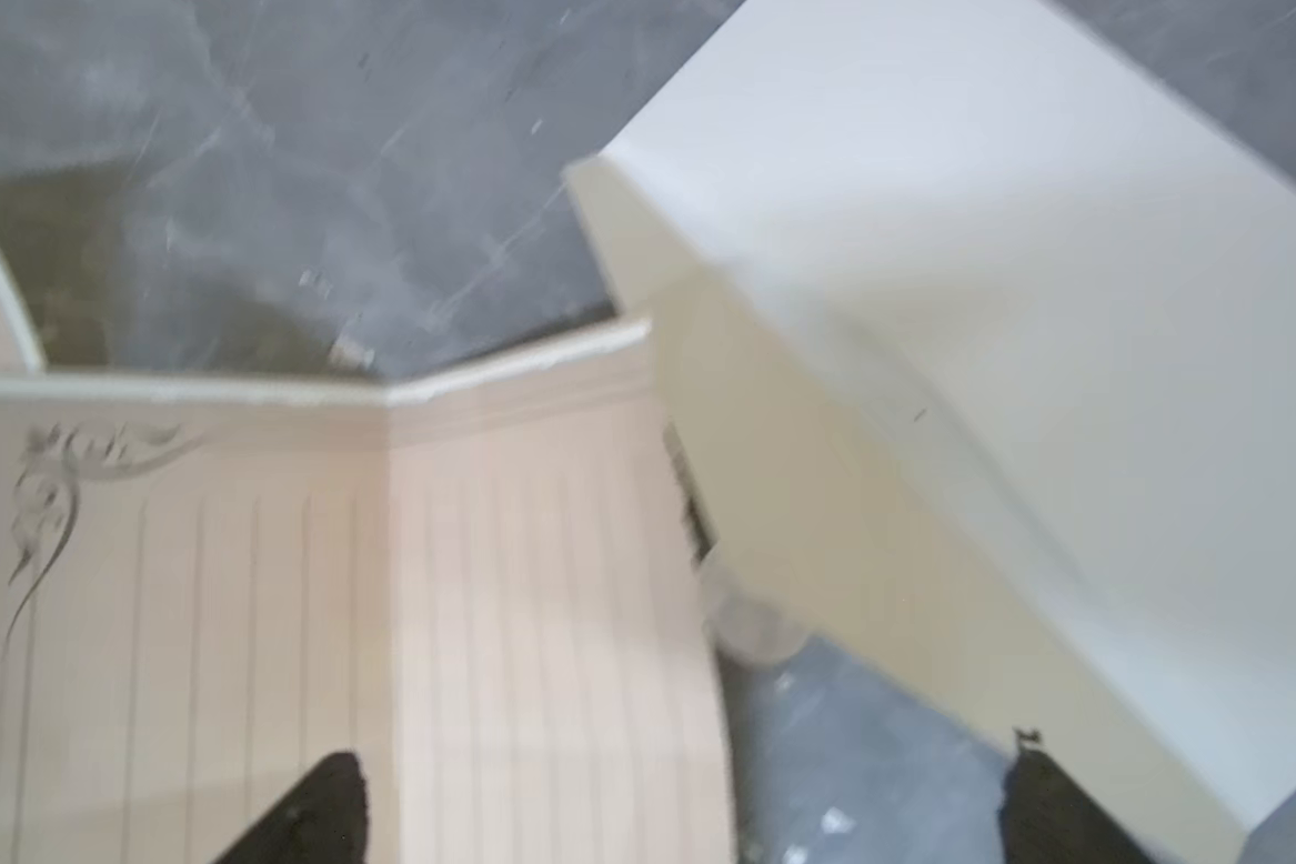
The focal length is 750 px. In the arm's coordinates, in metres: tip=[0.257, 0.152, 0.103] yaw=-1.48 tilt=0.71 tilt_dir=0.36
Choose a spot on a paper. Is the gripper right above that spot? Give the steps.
Paper: pixel (251, 576)
Where the gripper would land: (761, 669)
Error right in the picture ~ -0.128 m
Error up in the picture ~ 0.020 m
Picture right, in the arm's axes = (cos(yaw), sin(yaw)) = (cos(-1.48), sin(-1.48)) = (0.091, -0.996)
Picture up, in the arm's axes = (-sin(yaw), cos(yaw)) = (0.996, 0.091)
Move = error right * picture right + error up * picture up = -0.128 * (0.091, -0.996) + 0.020 * (0.996, 0.091) = (0.008, 0.129) m
Target = tip + move = (0.257, 0.152) + (0.008, 0.129) = (0.265, 0.281) m
Distance to move = sqrt(0.008**2 + 0.129**2) = 0.129 m
Lined up (within 0.02 m)? 0.129 >= 0.02, so no
